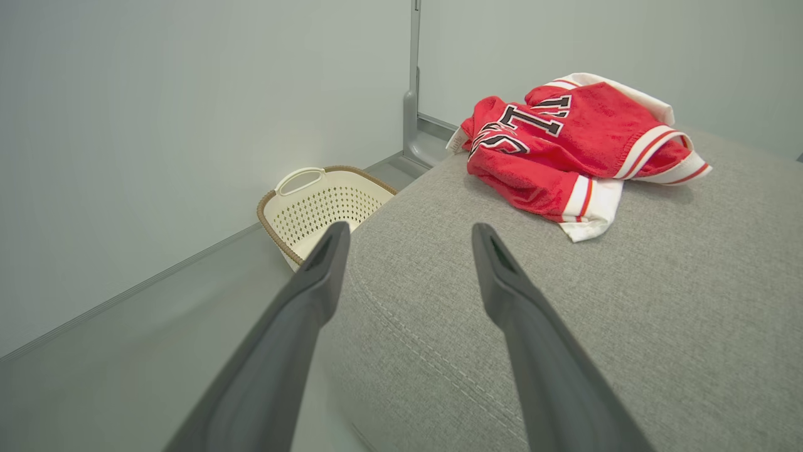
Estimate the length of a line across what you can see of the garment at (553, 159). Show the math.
Real size ≈ 17.0 cm
Edge pixels: (497, 192), (658, 100)
Apparent size = √((658 - 497)² + (192 - 100)²) = 185 px
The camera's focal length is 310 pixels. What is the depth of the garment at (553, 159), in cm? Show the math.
Depth = focal length · real size / apparent size = 310 · 17.0 / 185 = 28.5 cm
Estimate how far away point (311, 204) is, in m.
0.69
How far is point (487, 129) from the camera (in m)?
0.28
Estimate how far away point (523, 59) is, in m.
0.80
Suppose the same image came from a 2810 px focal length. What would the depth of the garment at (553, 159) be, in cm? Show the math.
Depth = focal length · real size / apparent size = 2810 · 17.0 / 185 = 258.2 cm
